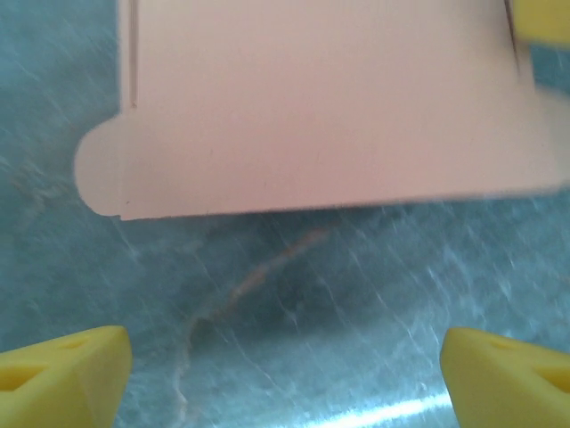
distance from camera to the surface at [472, 30] (centimeters):
13.0
camera-to-surface at [221, 153] distance (centimeters):
12.1
camera-to-surface at [248, 250] distance (centimeters):
16.4
farther target (the surface at [377, 78], the surface at [17, 128]):
surface at [17, 128]
the surface at [223, 261] depth (centimeters):
16.3
